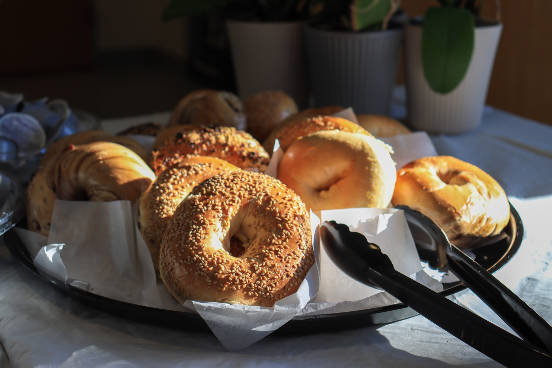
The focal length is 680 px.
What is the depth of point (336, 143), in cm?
54.6
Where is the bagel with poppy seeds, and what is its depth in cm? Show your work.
Location: (210, 147)
Endpoints: (155, 148), (265, 151)
Size in pixels = √((265 − 155)² + (151 − 148)²) = 110 px
Physical size ≈ 9.8 cm
Depth = focal length × physical size ÷ size in pixels = 680 × 9.8 ÷ 110 = 60.6 cm
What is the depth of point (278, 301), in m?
0.448
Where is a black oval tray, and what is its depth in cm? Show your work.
Location: (297, 323)
Endpoints: (35, 273), (514, 254)
Size in pixels = √((514 − 35)² + (273 − 254)²) = 479 px
Physical size ≈ 32.4 cm
Depth = focal length × physical size ÷ size in pixels = 680 × 32.4 ÷ 479 = 46.0 cm
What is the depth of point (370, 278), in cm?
44.1
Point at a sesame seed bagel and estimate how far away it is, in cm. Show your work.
Location: (247, 223)
Endpoints: (159, 264), (308, 221)
Size in pixels = √((308 − 159)² + (264 − 221)²) = 155 px
Physical size ≈ 10.8 cm
Depth = focal length × physical size ÷ size in pixels = 680 × 10.8 ÷ 155 = 47.4 cm
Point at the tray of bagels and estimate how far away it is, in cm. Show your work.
Location: (248, 213)
Endpoints: (5, 236), (511, 209)
Size in pixels = √((511 − 5)² + (236 − 209)²) = 507 px
Physical size ≈ 39.8 cm
Depth = focal length × physical size ÷ size in pixels = 680 × 39.8 ÷ 507 = 53.4 cm
